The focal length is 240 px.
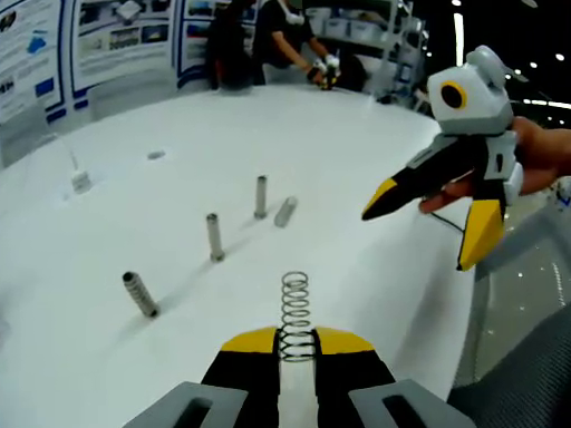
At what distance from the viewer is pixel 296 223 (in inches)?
12.21

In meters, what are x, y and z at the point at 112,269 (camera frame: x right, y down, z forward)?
(-0.199, 0.062, 0.213)

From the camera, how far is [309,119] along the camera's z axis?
2.333 feet

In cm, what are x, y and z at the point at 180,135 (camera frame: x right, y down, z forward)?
(-26.3, -19.6, 52.7)

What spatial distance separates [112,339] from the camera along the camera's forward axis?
15.3cm

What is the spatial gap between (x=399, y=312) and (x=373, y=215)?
10.8cm

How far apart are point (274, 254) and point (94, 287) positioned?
217 mm

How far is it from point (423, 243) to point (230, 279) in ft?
0.879

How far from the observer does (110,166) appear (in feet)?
1.277

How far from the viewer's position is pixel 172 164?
0.406 meters

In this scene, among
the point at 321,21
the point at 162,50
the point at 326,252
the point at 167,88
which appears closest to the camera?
the point at 326,252

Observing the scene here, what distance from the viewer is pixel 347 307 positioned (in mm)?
218

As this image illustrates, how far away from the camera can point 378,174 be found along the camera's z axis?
0.459 m

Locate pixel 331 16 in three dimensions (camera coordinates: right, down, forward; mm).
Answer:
(495, -2194, 1904)

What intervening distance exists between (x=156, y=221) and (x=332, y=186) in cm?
28.1

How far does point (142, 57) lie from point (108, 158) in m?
1.749

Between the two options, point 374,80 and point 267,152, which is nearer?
point 267,152

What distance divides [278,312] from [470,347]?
0.252 metres

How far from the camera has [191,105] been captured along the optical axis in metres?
0.788

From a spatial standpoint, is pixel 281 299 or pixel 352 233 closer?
pixel 281 299

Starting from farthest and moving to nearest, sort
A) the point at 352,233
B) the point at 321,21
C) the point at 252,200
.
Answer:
the point at 321,21, the point at 252,200, the point at 352,233

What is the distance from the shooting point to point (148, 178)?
36.3cm

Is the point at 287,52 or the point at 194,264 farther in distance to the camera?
the point at 287,52
